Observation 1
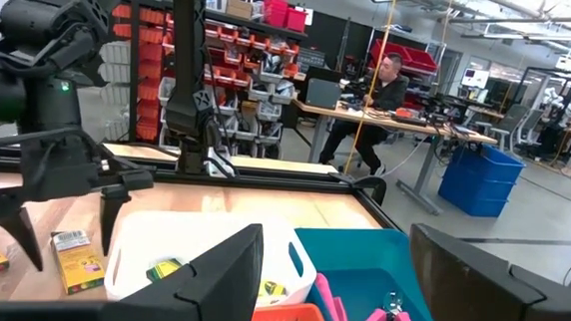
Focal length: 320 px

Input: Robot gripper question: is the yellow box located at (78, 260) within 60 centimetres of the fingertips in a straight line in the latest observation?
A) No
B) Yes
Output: B) Yes
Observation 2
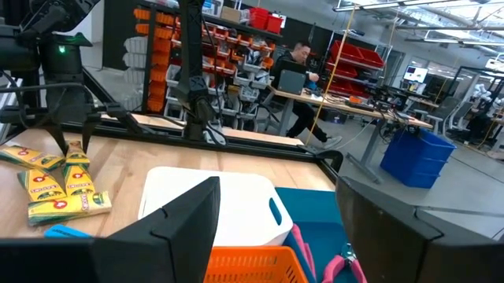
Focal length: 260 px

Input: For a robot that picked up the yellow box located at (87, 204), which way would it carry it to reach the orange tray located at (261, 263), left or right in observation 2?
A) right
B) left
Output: A) right
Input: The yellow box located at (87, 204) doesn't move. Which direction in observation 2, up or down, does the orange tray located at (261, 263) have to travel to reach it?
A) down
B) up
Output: B) up
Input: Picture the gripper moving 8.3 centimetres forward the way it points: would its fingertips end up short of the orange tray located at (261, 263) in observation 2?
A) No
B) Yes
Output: B) Yes
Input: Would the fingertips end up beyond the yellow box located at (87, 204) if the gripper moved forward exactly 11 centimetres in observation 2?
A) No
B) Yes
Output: A) No
